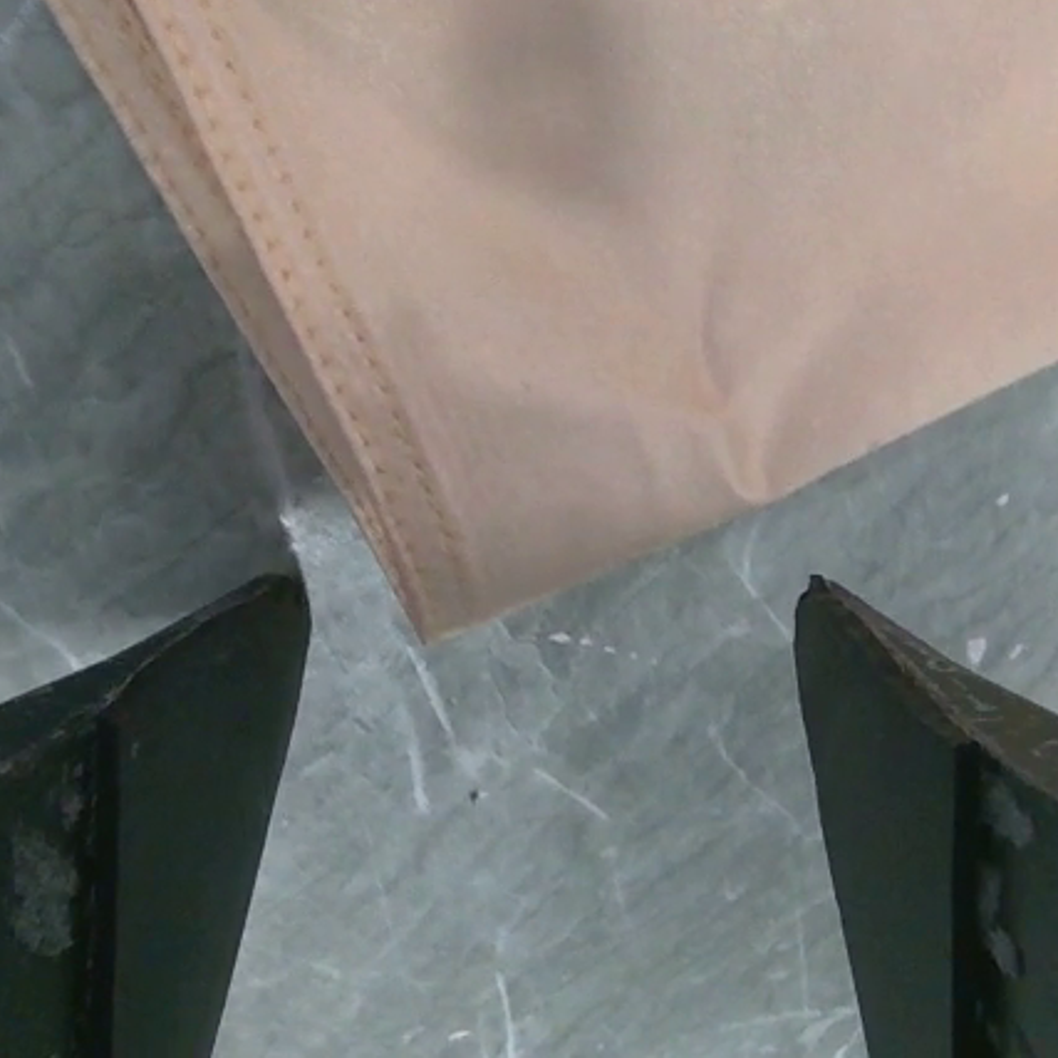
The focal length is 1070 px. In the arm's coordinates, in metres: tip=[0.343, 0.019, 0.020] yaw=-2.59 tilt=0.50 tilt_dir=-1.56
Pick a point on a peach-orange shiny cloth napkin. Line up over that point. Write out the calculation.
Peach-orange shiny cloth napkin: at (665, 164)
Spot straight below the gripper: (528, 562)
Error right in the image ≈ 0.019 m
Error up in the image ≈ 0.056 m
Image right, in the arm's axes = (cos(yaw), sin(yaw)) = (cos(-2.59), sin(-2.59)) = (-0.852, -0.524)
Image up, in the arm's axes = (-sin(yaw), cos(yaw)) = (0.524, -0.852)
Move = error right × image right + error up × image up = 0.019 × (-0.852, -0.524) + 0.056 × (0.524, -0.852) = (0.013, -0.058) m
Goal = tip + move = (0.343, 0.019) + (0.013, -0.058) = (0.356, -0.039) m
Distance to move = √(0.013² + (-0.058)²) = 0.059 m
Already lined up (within 0.02 m)? 0.059 ≥ 0.02, so no
